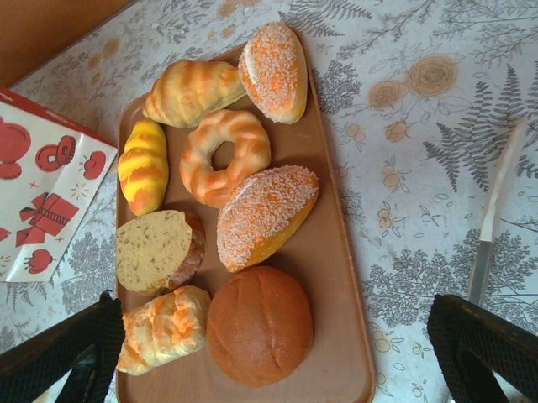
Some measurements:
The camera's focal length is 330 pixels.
1. In standard image pixel coordinates, would the check x(the glazed loaf) < x(the round bun) pass?
Options: no | yes
yes
2. Knock the glazed loaf into the round bun: which way does the round bun go on camera, right or left?
Options: left | right
right
